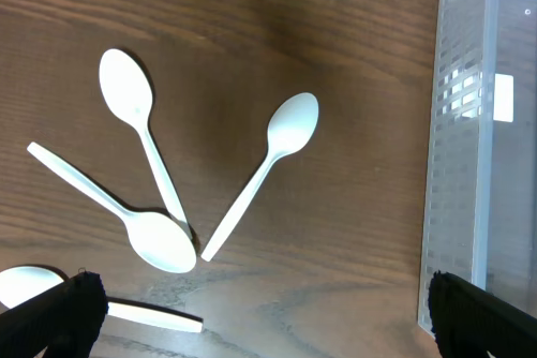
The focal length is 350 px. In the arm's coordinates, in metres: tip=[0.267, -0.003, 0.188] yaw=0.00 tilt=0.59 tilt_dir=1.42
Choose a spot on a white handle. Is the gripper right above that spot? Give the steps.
White handle: pixel (233, 215)
Where the gripper would land: (238, 237)
Gap right in the image ≈ -0.005 m
Gap up in the image ≈ 0.018 m
Image right, in the arm's axes = (cos(yaw), sin(yaw)) = (cos(0.00), sin(0.00)) = (1.000, 0.000)
Image up, in the arm's axes = (-sin(yaw), cos(yaw)) = (0.000, 1.000)
Move = gap right × image right + gap up × image up = -0.005 × (1.000, 0.000) + 0.018 × (0.000, 1.000) = (-0.005, 0.018) m
Goal = tip + move = (0.267, -0.003) + (-0.005, 0.018) = (0.262, 0.015) m
Length of the move = √((-0.005)² + 0.018²) = 0.019 m
Lined up (within 0.02 m)? 0.019 < 0.02, so yes
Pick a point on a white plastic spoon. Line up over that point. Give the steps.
White plastic spoon: pixel (293, 124)
Where the gripper would land: (238, 237)
Gap right in the image ≈ 0.046 m
Gap up in the image ≈ 0.097 m
Image right, in the arm's axes = (cos(yaw), sin(yaw)) = (cos(0.00), sin(0.00)) = (1.000, 0.000)
Image up, in the arm's axes = (-sin(yaw), cos(yaw)) = (0.000, 1.000)
Move = gap right × image right + gap up × image up = 0.046 × (1.000, 0.000) + 0.097 × (0.000, 1.000) = (0.046, 0.097) m
Goal = tip + move = (0.267, -0.003) + (0.046, 0.097) = (0.313, 0.094) m
Length of the move = √(0.046² + 0.097²) = 0.107 m
Lined up before moving (within 0.02 m)? 0.107 ≥ 0.02, so no
